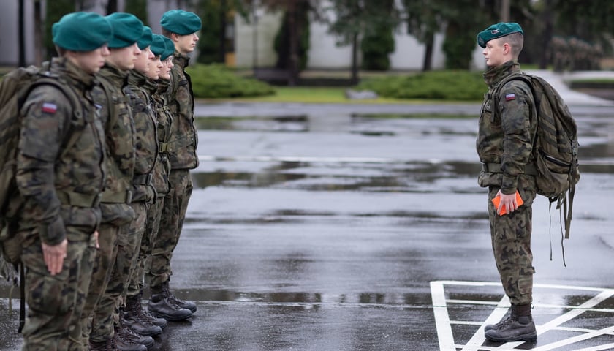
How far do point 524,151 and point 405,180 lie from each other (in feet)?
25.8

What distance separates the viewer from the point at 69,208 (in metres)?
4.41

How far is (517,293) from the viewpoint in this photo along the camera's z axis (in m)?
6.29

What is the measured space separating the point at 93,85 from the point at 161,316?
267 cm

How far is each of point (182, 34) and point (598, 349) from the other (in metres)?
3.67

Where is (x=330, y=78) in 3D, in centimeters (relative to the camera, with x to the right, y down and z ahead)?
(112, -471, 4422)

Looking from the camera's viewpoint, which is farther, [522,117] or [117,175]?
[522,117]

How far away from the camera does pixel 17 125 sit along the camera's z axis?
4.29m

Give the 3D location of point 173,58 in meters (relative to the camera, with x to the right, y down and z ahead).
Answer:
(-0.99, -0.86, 6.75)

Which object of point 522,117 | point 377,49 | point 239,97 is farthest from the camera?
point 377,49

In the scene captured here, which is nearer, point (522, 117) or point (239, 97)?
point (522, 117)

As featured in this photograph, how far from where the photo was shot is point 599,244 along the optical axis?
9.62 m

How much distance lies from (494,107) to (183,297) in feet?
9.65

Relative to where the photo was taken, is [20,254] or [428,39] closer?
[20,254]

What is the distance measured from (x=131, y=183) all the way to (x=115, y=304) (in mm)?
787

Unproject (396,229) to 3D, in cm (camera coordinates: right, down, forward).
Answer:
(101, 62, 1029)

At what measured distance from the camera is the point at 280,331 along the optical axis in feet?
21.0

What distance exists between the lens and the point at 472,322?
6.68 metres

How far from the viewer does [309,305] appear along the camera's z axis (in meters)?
7.12

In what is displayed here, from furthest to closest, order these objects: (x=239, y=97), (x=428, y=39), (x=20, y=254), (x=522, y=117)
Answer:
(x=428, y=39) → (x=239, y=97) → (x=522, y=117) → (x=20, y=254)

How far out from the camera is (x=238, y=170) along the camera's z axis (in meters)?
14.8

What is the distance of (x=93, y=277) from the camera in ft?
16.1

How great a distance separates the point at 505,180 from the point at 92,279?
9.19 feet
